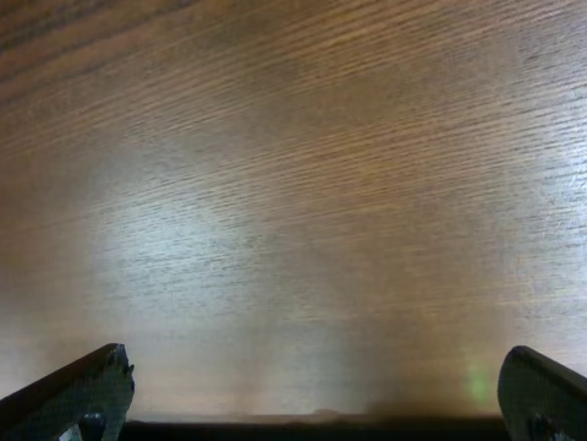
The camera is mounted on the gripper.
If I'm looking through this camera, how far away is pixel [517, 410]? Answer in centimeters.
That's 8.5 cm.
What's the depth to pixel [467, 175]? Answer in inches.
The camera is 6.5 in from pixel [467, 175].
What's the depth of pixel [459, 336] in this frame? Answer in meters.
Depth: 0.229 m.
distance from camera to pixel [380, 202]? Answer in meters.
It's roughly 0.185 m from the lens.
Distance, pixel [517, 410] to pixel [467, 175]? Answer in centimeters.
roughly 10.5 cm
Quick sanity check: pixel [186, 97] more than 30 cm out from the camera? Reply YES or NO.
NO
